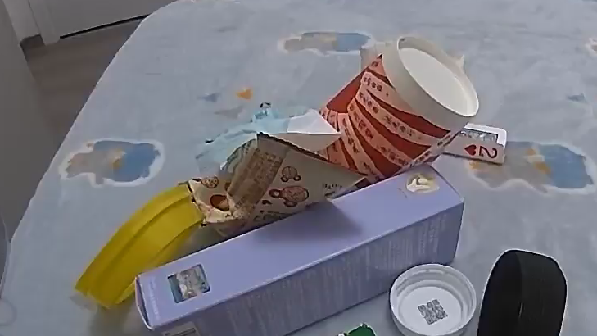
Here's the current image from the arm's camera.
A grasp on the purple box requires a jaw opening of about 2.0 in.
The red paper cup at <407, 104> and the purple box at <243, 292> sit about 4.3 in from each other.
